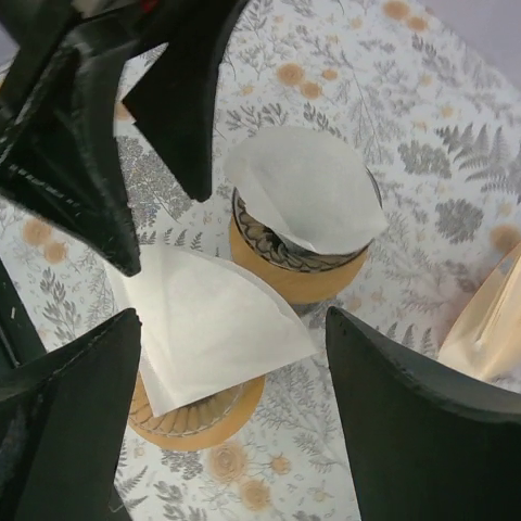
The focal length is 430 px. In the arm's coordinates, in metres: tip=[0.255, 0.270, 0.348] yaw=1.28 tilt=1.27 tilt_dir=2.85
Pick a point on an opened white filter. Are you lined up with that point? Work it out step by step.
Opened white filter: at (302, 200)
Spot straight below the gripper: (236, 377)
Offset right in the picture ≈ 0.054 m
Offset up in the picture ≈ 0.144 m
Picture right, in the arm's axes = (cos(yaw), sin(yaw)) = (cos(1.28), sin(1.28)) = (0.287, 0.958)
Picture up, in the arm's axes = (-sin(yaw), cos(yaw)) = (-0.958, 0.287)
Move = offset right × picture right + offset up × picture up = 0.054 × (0.287, 0.958) + 0.144 × (-0.958, 0.287) = (-0.122, 0.093) m
Target = tip + move = (0.255, 0.270) + (-0.122, 0.093) = (0.133, 0.363) m
Distance to move = √((-0.122)² + 0.093²) = 0.153 m
Lined up (within 0.02 m)? 0.153 ≥ 0.02, so no
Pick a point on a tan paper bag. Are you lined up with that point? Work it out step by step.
Tan paper bag: at (513, 294)
Spot straight below the gripper: (236, 377)
Offset right in the picture ≈ 0.252 m
Offset up in the picture ≈ 0.083 m
Picture right, in the arm's axes = (cos(yaw), sin(yaw)) = (cos(1.28), sin(1.28)) = (0.287, 0.958)
Picture up, in the arm's axes = (-sin(yaw), cos(yaw)) = (-0.958, 0.287)
Move = offset right × picture right + offset up × picture up = 0.252 × (0.287, 0.958) + 0.083 × (-0.958, 0.287) = (-0.007, 0.265) m
Target = tip + move = (0.255, 0.270) + (-0.007, 0.265) = (0.248, 0.535) m
Distance to move = √((-0.007)² + 0.265²) = 0.265 m
Lined up (within 0.02 m)? 0.265 ≥ 0.02, so no
